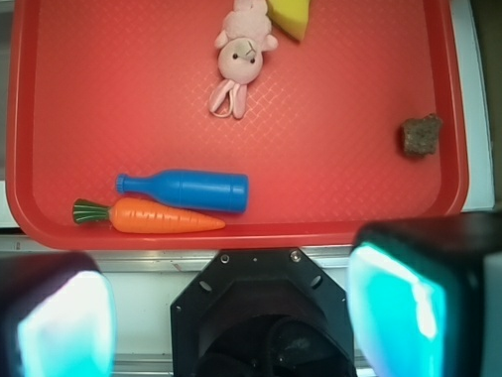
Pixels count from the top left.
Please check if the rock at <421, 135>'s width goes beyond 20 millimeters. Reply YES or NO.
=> YES
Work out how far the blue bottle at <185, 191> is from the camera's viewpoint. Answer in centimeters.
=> The camera is 26.8 centimeters from the blue bottle at <185, 191>.
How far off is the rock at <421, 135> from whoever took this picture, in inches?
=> It's roughly 10.8 inches from the lens.
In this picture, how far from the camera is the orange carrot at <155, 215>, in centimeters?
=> The orange carrot at <155, 215> sits about 27.1 centimeters away.
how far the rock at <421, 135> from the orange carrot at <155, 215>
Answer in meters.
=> Roughly 0.235 meters.
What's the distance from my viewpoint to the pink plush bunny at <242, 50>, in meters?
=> The pink plush bunny at <242, 50> sits about 0.274 meters away.
